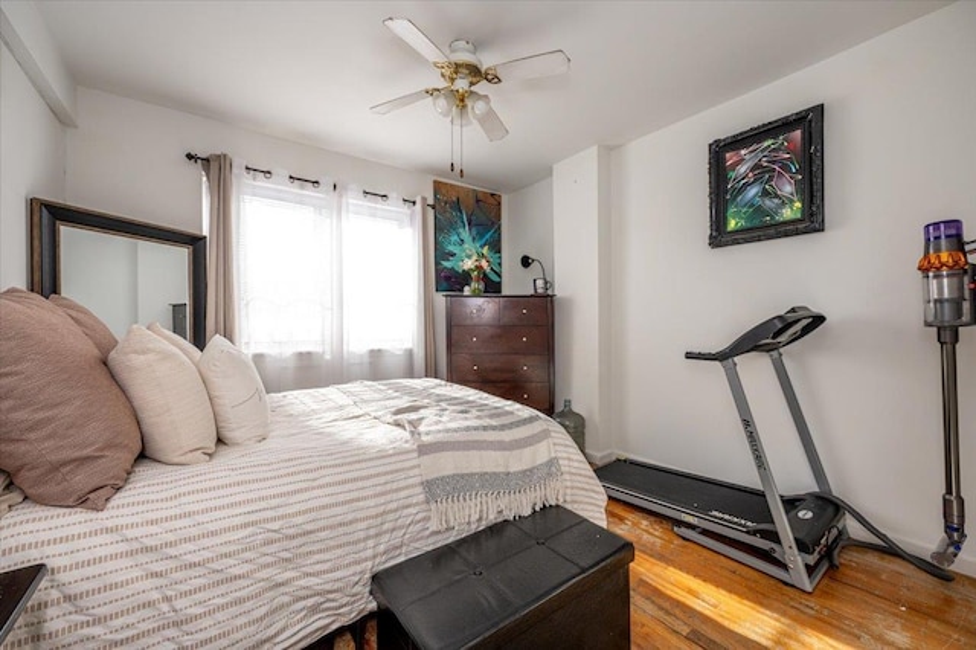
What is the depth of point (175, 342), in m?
1.59
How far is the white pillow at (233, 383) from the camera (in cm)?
135.8
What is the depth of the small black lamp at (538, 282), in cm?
359.6
